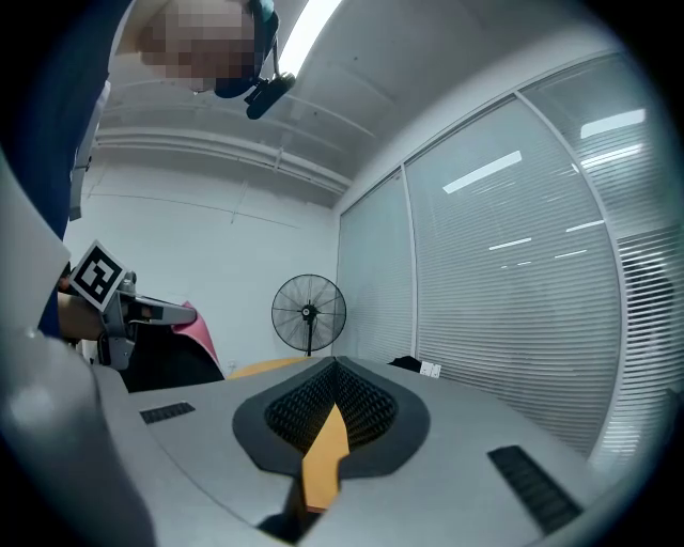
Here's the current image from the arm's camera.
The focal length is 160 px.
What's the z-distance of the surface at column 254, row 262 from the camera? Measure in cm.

From where the picture was taken, the surface at column 254, row 262 is about 169.3 cm away.

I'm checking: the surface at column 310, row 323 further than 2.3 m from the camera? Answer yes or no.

No.

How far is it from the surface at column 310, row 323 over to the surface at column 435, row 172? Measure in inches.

As the crow flies, the surface at column 310, row 323 to the surface at column 435, row 172 is 65.3 in.

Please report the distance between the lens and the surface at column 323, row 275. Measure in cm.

The surface at column 323, row 275 lies at roughly 206.2 cm from the camera.

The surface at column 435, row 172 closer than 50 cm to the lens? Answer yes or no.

No.

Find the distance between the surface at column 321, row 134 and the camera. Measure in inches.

Relative to the camera, the surface at column 321, row 134 sits at a depth of 71.0 in.

